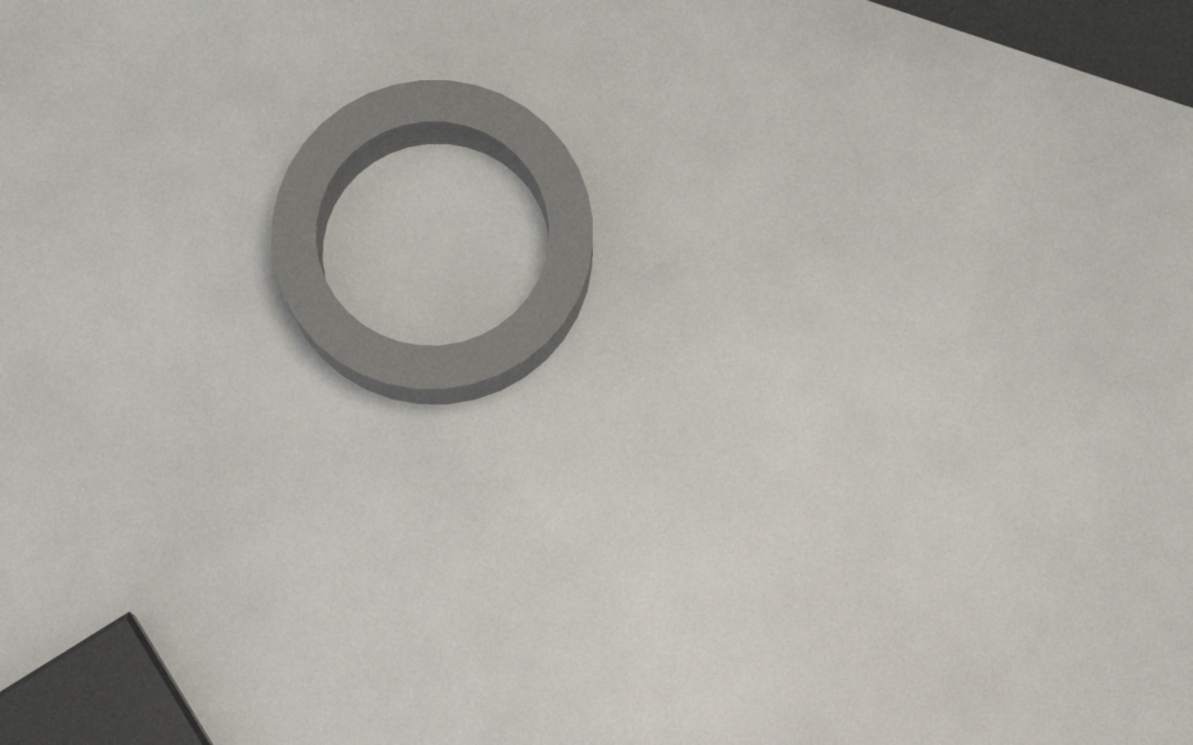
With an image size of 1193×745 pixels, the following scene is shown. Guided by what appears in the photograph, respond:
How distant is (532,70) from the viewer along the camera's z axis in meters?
0.870

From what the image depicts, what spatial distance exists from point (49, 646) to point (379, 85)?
21.7cm

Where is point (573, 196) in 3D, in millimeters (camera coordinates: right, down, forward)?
(-7, -57, 835)

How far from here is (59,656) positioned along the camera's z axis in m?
0.809

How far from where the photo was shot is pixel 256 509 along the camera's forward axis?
835mm

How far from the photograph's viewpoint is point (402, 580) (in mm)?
830

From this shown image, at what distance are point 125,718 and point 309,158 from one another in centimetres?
19.0

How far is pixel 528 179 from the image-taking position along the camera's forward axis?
848 mm

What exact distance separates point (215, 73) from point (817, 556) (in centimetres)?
26.1

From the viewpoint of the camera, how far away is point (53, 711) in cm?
80.4

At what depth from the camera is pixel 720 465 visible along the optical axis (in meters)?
0.840

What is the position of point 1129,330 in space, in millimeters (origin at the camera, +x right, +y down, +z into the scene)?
(177, -14, 851)

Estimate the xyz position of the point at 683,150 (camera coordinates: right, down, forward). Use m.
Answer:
(0.029, -0.075, 0.864)

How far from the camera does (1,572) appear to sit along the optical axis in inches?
32.66

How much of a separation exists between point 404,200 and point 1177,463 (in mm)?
271

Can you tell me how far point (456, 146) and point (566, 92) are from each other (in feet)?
0.137

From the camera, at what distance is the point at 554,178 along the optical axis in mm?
836

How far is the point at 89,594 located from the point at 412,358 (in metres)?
0.130

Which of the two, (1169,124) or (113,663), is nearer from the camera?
(113,663)
